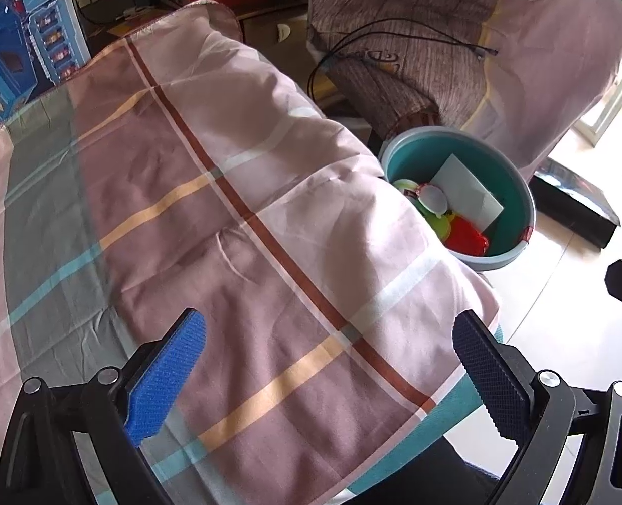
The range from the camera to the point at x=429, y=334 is 8.6 inches.
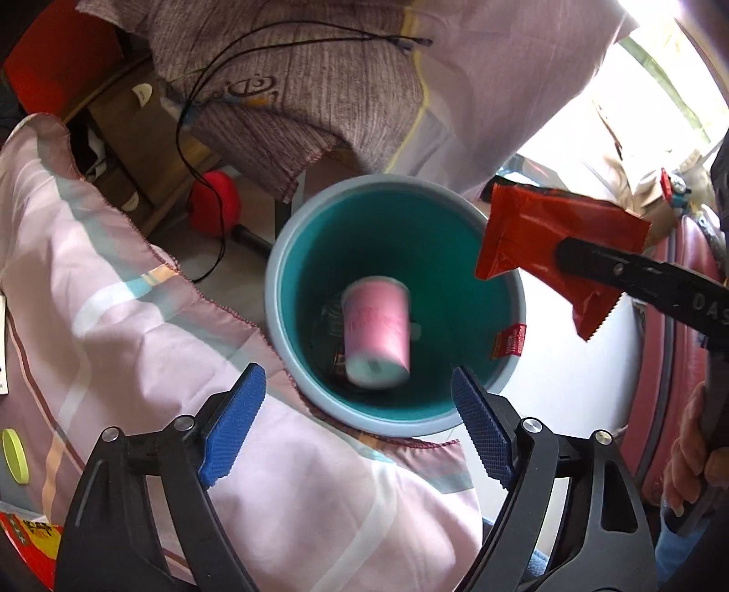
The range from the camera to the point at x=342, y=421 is 7.2 inches.
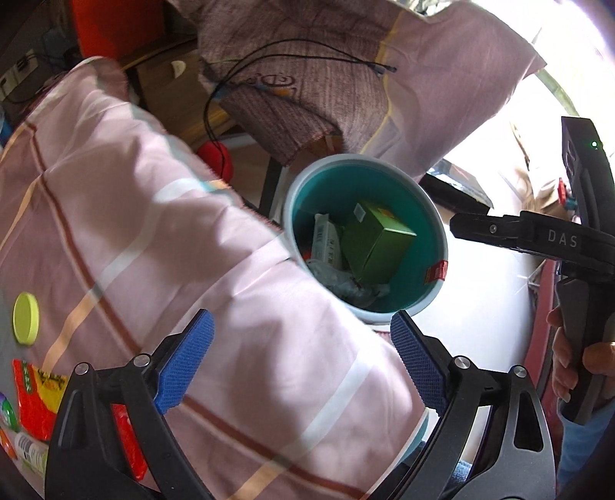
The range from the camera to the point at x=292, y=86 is 11.7 inches.
